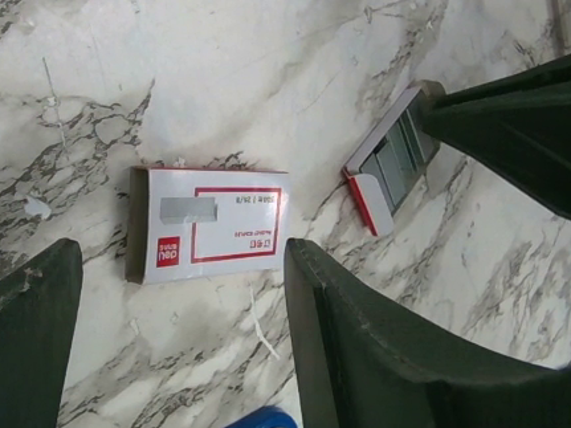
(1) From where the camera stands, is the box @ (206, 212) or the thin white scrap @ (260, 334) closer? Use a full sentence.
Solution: The nearer to the camera, of the box @ (206, 212) and the thin white scrap @ (260, 334), is the box.
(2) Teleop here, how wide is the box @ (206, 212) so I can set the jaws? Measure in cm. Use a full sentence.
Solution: The physical width of the box @ (206, 212) comes out to 3.8 centimetres.
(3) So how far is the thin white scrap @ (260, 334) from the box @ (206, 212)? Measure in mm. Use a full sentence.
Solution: Taking depth into account, the thin white scrap @ (260, 334) and the box @ (206, 212) are 70 millimetres apart.
